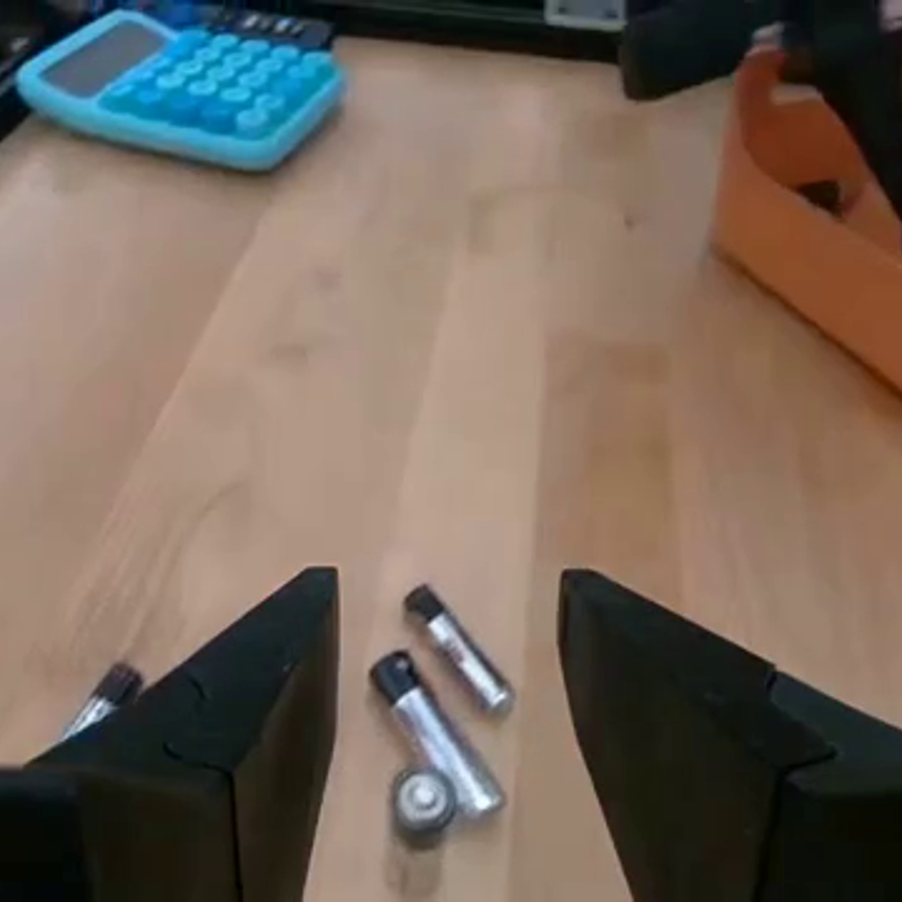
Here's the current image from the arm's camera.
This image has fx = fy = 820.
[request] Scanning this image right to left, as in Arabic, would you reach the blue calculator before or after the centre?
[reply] after
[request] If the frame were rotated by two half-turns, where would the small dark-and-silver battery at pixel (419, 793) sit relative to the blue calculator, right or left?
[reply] right
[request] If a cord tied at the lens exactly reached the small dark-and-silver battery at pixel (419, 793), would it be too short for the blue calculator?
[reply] yes
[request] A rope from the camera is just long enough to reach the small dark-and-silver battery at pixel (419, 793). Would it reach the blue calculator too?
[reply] no
